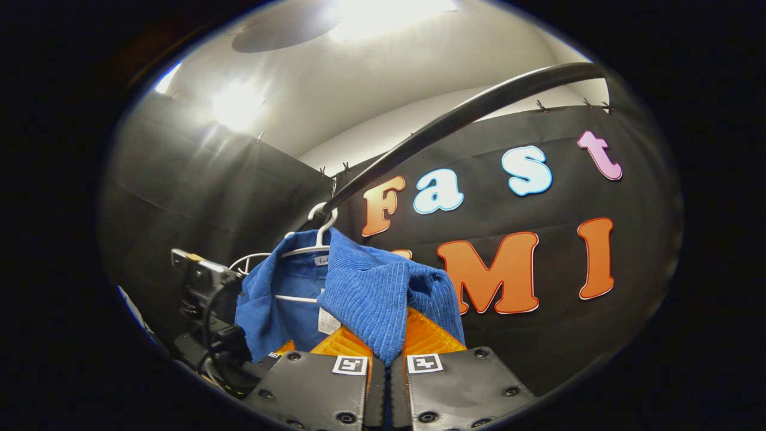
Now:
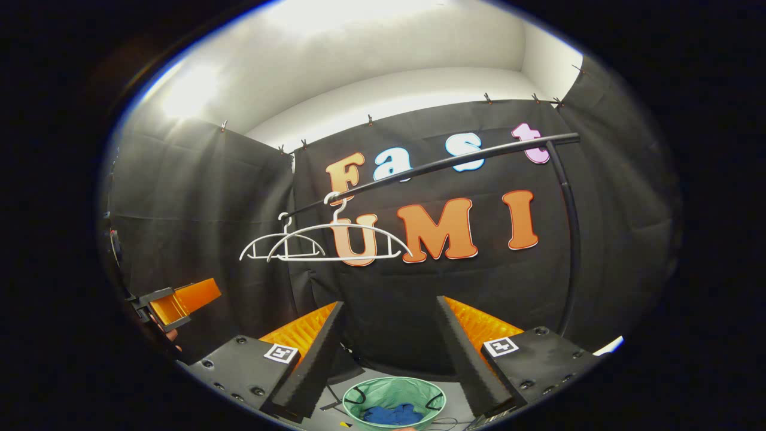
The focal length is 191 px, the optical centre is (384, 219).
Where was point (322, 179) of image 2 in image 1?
[359, 206]
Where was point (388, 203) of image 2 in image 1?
[428, 237]
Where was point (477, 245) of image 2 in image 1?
[540, 296]
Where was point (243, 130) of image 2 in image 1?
[294, 152]
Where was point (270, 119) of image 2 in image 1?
[320, 145]
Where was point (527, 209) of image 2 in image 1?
[606, 243]
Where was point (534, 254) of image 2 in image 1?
[604, 306]
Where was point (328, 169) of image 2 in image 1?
[366, 194]
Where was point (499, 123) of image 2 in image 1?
[560, 132]
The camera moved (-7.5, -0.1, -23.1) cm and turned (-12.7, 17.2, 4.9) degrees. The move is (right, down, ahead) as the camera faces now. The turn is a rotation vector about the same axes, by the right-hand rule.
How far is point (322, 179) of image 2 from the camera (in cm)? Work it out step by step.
Match in image 1: (359, 206)
Lens distortion: too large to triangulate
Estimated depth ~ 124.4 cm
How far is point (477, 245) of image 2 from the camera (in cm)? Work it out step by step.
Match in image 1: (540, 296)
Lens distortion: too large to triangulate
Estimated depth ~ 80.9 cm
